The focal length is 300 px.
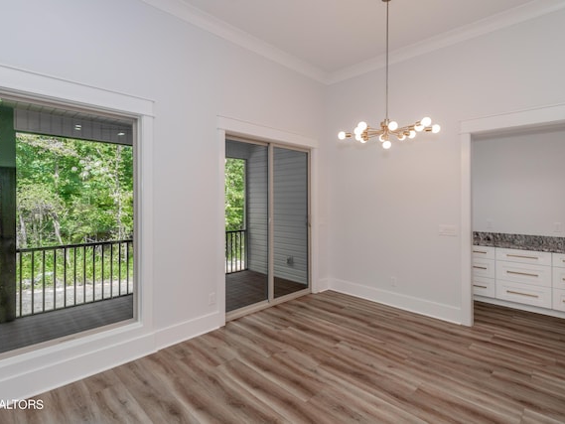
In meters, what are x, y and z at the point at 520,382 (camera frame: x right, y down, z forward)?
(1.94, 1.39, 2.52)

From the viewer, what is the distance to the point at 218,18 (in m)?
3.31

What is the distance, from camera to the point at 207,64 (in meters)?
3.36

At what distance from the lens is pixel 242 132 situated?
12.2 ft

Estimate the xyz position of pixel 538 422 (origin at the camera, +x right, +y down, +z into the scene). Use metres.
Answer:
(1.71, 1.41, 2.07)

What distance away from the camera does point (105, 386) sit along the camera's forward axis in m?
2.36

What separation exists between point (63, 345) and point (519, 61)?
17.2ft

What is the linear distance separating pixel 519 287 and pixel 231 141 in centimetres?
430

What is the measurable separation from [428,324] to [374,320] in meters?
0.62

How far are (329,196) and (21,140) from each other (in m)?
3.95

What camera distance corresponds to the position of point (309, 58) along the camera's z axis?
4.32 m

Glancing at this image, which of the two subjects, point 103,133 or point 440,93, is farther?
point 440,93

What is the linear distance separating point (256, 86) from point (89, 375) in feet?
11.8

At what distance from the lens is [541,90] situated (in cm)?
319

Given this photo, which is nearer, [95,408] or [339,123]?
[95,408]

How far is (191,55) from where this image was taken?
322cm

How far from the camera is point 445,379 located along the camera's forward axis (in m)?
2.54

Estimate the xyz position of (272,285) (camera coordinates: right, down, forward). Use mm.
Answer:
(-148, 1054, 4294)

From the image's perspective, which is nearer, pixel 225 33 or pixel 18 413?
pixel 18 413

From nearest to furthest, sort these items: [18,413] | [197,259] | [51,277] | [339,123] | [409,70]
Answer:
[18,413] → [51,277] → [197,259] → [409,70] → [339,123]

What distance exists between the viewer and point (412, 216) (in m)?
4.10

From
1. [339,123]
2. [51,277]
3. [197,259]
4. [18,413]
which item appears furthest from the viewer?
[339,123]

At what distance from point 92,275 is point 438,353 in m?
3.45
